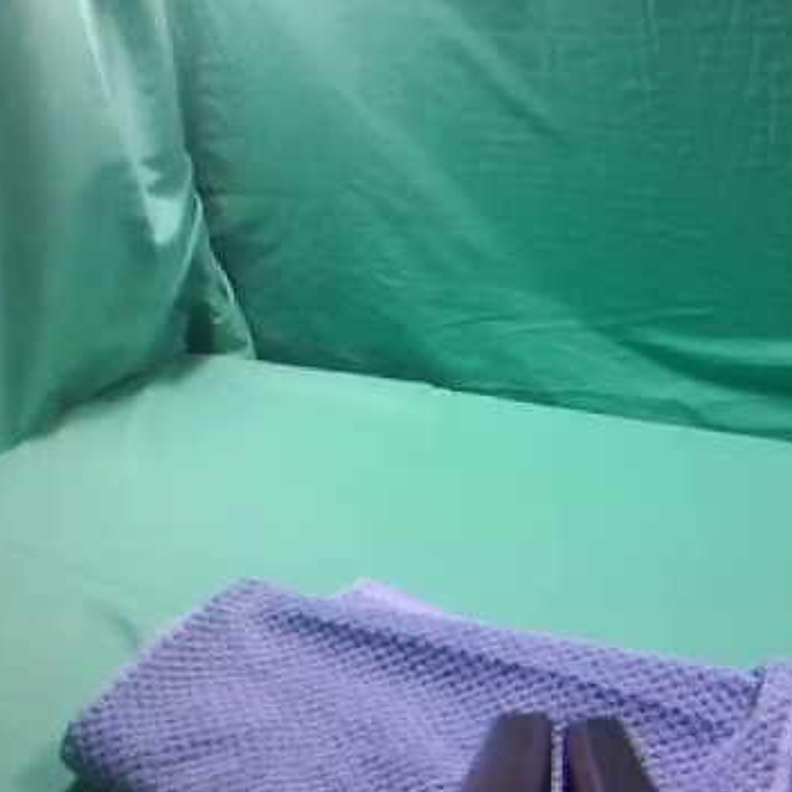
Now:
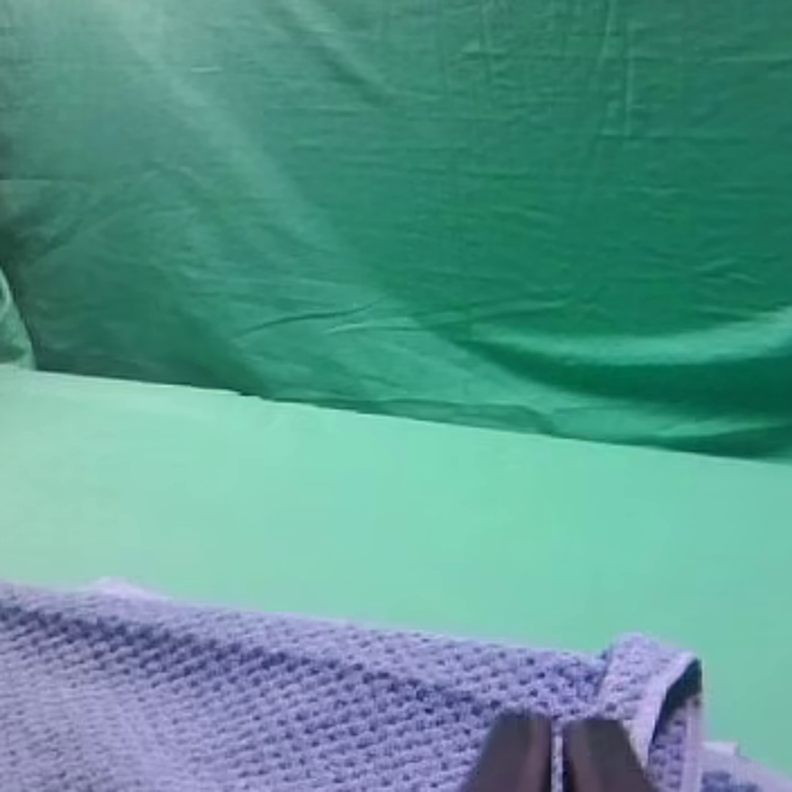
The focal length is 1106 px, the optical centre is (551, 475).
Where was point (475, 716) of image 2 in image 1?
[661, 720]
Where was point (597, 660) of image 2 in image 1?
[751, 677]
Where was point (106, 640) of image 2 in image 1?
[384, 646]
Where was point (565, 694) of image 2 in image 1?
[728, 703]
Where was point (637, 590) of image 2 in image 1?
[780, 590]
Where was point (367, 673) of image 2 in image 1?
[580, 683]
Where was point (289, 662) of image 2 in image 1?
[521, 671]
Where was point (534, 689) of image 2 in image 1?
[704, 699]
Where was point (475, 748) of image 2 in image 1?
[662, 744]
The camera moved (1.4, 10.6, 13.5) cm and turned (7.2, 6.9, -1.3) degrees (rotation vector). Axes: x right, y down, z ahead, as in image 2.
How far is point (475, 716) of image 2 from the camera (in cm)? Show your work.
Match in image 1: (661, 720)
Lens distortion: small
With the camera's turn undone = (661, 720) rotated by (-7.2, -6.9, 1.3) degrees = (521, 870)
Parallax in y = 870 - 716 = 154 px
Pixels from centre = 870 - 475 = 395 px
Depth = (focal length · move down - pixels from centre · move ahead) / parallax = (1106 · 10.6 - 395 · 13.5) / 154 = (11723.6 - 5332.5) / 154 = 6391.1 / 154 = 41.5 cm
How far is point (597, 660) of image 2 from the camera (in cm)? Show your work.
Match in image 1: (751, 677)
Lens distortion: small
With the camera's turn undone = (751, 677) rotated by (-7.2, -6.9, 1.3) degrees = (613, 824)
Parallax in y = 824 - 660 = 164 px
Pixels from centre = 824 - 475 = 349 px
Depth = (focal length · move down - pixels from centre · move ahead) / parallax = (1106 · 10.6 - 349 · 13.5) / 164 = (11723.6 - 4711.5) / 164 = 7012.1 / 164 = 42.8 cm
